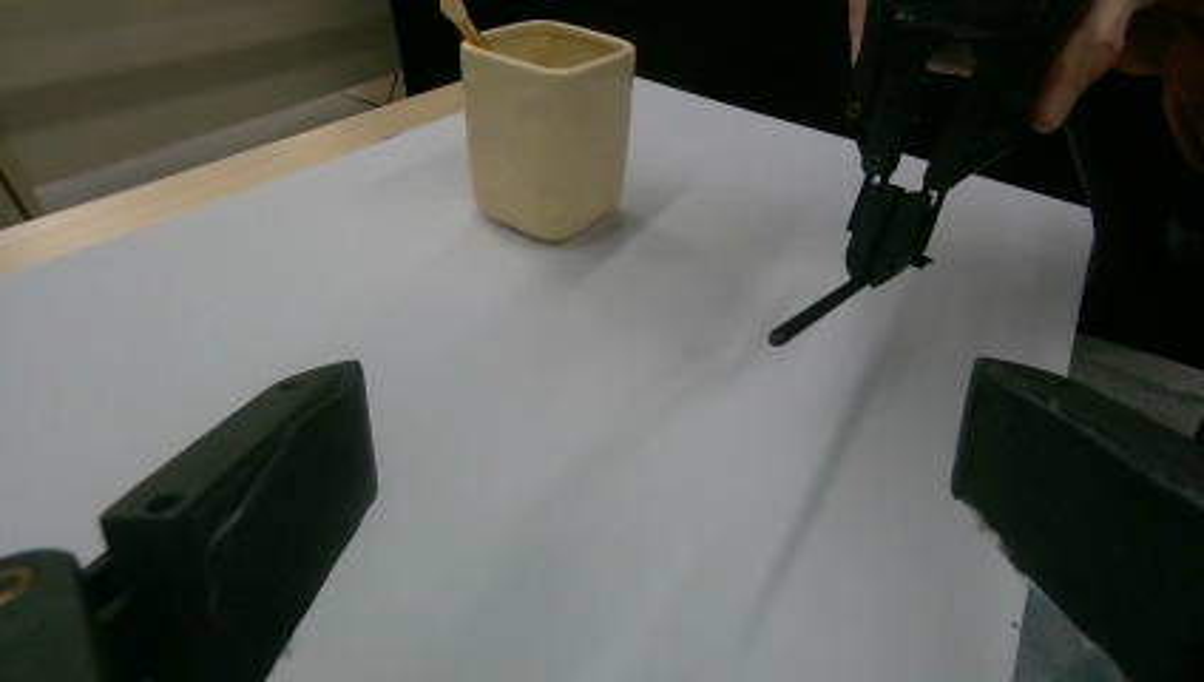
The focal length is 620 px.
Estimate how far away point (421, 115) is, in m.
0.589
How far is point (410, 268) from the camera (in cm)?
36.6
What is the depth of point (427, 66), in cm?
134.6
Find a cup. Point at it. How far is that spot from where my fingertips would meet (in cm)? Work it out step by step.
Where the fingertips would meet: pixel (654, 382), depth ≈ 11.4 cm
Cup: pixel (549, 80), depth ≈ 32.3 cm
Ahead = object depth - fingertip depth = 32.3 - 11.4 = 20.9 cm
Right of the fingertips ≈ -3.7 cm
Down from the fingertips ≈ -14.4 cm
Straight-line distance = √(ahead² + right² + down²) = √(20.9² + (-3.7)² + (-14.4)²) = 25.6 cm
